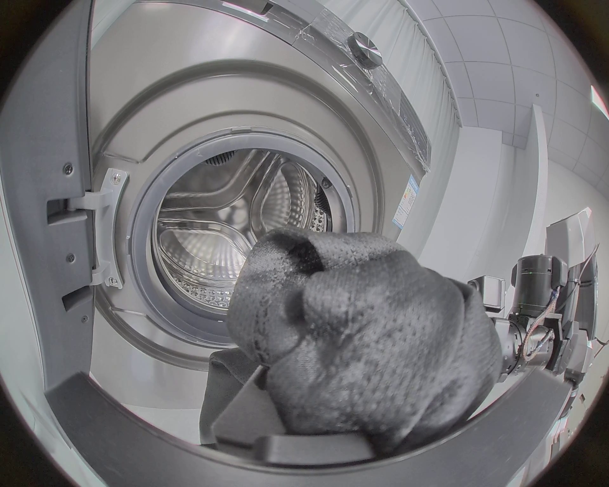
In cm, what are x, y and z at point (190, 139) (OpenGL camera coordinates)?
(-10.3, 9.4, -11.5)

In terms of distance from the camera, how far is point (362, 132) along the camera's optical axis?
19.6 centimetres

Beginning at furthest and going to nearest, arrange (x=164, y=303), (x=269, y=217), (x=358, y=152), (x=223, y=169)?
(x=269, y=217), (x=223, y=169), (x=358, y=152), (x=164, y=303)

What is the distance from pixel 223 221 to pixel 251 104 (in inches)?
13.73

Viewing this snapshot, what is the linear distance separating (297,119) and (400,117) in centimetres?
18.4

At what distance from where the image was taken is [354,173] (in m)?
0.23

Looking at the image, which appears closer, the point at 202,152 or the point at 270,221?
the point at 202,152

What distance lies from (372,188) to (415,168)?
0.457 ft

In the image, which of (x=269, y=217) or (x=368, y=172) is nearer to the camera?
(x=368, y=172)

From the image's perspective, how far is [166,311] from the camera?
162 mm

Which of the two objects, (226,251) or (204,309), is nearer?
(204,309)

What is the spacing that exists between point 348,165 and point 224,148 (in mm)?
164

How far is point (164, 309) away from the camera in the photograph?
0.16m

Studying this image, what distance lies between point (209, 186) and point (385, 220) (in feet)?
1.38

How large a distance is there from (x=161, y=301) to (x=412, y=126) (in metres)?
0.49

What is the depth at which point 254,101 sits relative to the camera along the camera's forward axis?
131mm

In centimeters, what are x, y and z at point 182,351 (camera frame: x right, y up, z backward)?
(-18.9, -16.8, -18.9)

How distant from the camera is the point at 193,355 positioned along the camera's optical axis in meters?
0.20

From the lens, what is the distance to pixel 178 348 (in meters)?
0.18

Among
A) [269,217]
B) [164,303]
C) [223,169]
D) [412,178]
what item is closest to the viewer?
[164,303]

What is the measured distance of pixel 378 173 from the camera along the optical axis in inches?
9.55

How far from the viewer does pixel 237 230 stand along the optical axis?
1.495 feet

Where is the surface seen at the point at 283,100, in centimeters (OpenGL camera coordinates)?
(-2.3, 15.4, -14.2)
